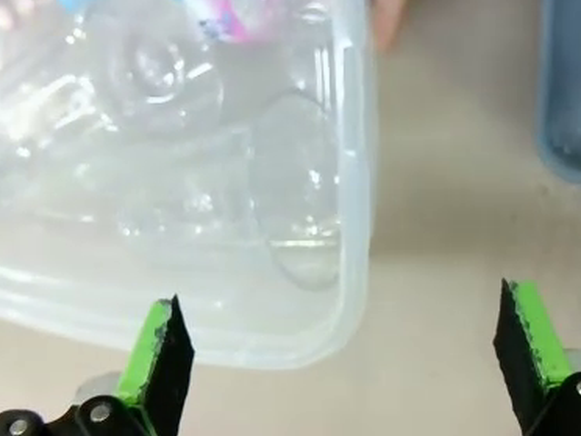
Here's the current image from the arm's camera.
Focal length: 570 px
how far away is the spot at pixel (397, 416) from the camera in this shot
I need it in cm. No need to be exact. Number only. 40
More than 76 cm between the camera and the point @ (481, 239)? No.
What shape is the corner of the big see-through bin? The corner is rounded.
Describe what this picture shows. A gripper with two black and green jaws is open above a pale surface, near a translucent plastic bin holding clear plastic items, with part of a blue-grey container at the right edge.
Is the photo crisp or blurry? It is somewhat blurry, with soft detail and bright glare on the clear plastic.
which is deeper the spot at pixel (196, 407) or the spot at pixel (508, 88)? spot at pixel (196, 407)
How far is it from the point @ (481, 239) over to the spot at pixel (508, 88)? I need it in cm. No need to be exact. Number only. 10
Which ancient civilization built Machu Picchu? The Inca built Machu Picchu in the 15th century.
